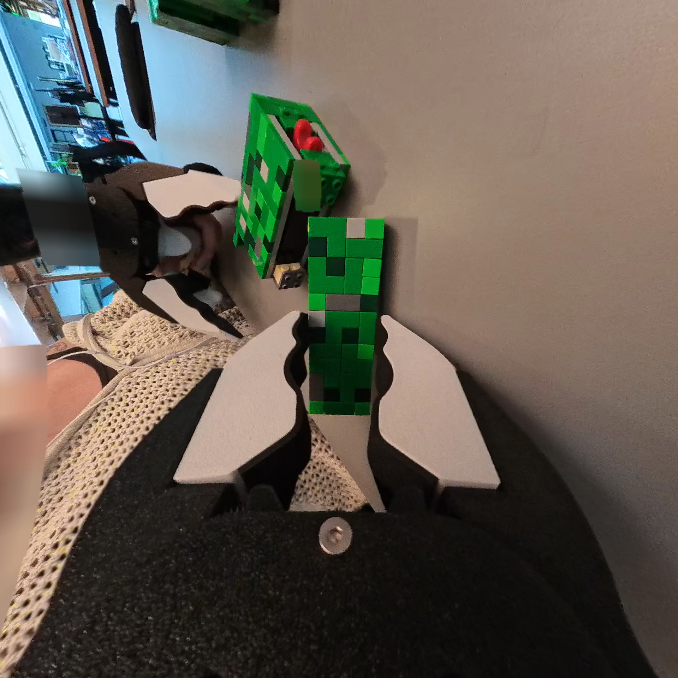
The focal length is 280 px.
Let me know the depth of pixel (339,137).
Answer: Depth: 5.6 in.
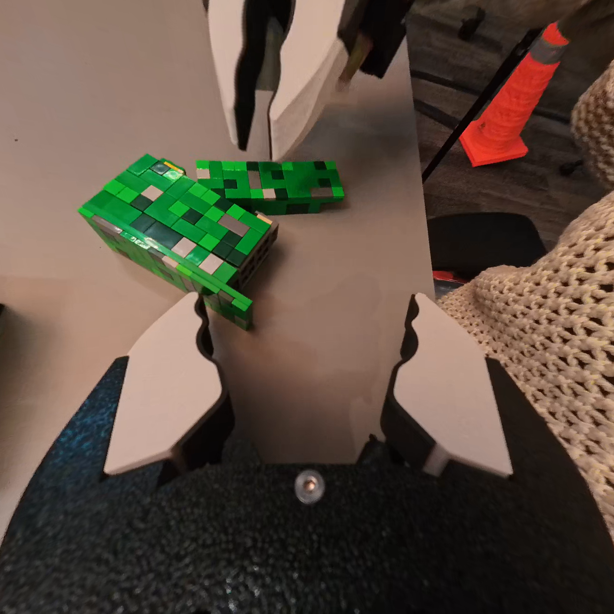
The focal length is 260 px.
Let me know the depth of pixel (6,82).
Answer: Depth: 7.2 in.
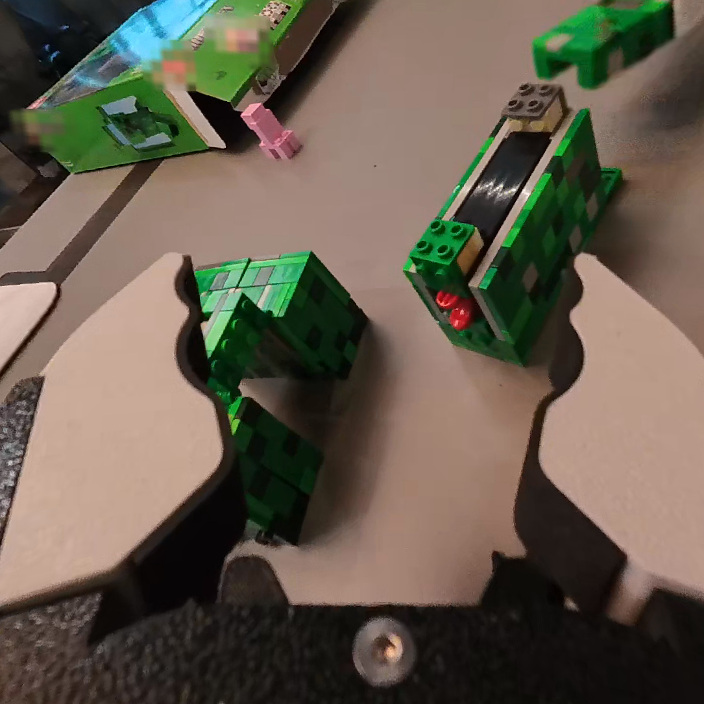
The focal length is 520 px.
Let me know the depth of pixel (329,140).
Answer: Depth: 13.8 in.
